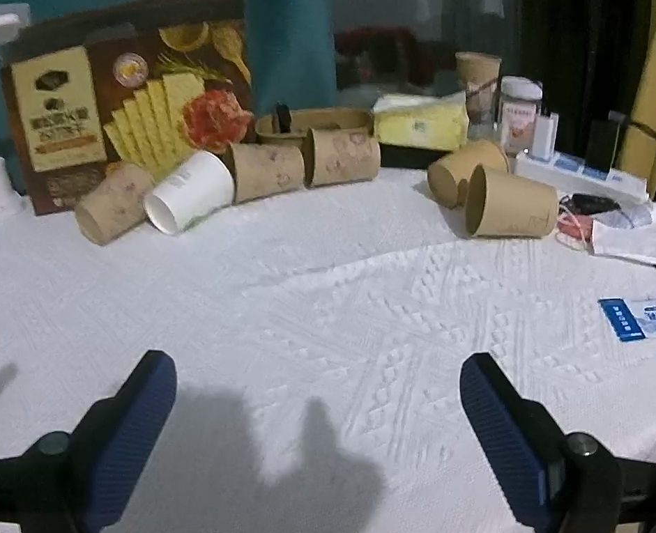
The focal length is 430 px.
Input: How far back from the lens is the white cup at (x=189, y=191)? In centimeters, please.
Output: 46.1 cm
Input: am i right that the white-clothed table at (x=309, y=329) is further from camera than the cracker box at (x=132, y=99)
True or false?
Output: False
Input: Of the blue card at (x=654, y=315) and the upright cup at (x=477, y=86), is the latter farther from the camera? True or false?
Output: True
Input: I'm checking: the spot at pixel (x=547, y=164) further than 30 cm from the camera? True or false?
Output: True
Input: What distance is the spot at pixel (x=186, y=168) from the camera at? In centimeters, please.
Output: 47.0 cm
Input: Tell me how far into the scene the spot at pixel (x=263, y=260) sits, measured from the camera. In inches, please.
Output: 16.9 in
